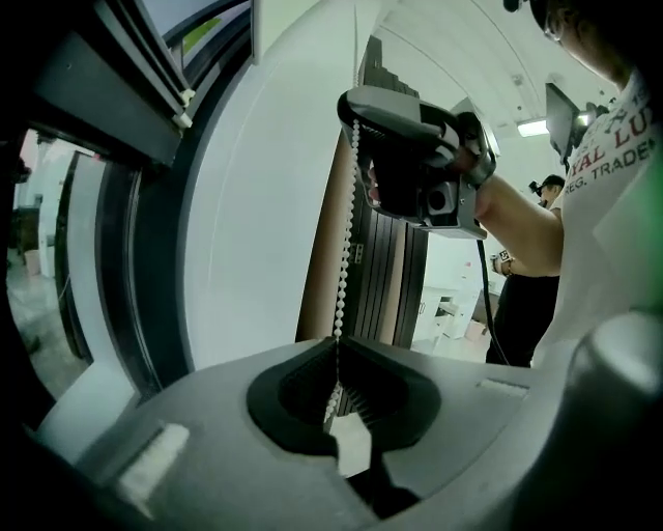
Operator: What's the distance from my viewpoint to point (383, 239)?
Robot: Along the camera's viewing axis, point (383, 239) is 522 mm out.
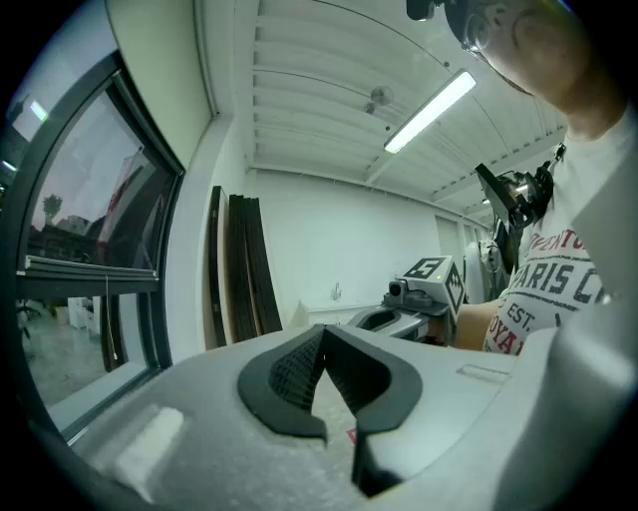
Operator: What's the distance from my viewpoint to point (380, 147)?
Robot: Along the camera's viewing axis, point (380, 147) is 1795 mm out.
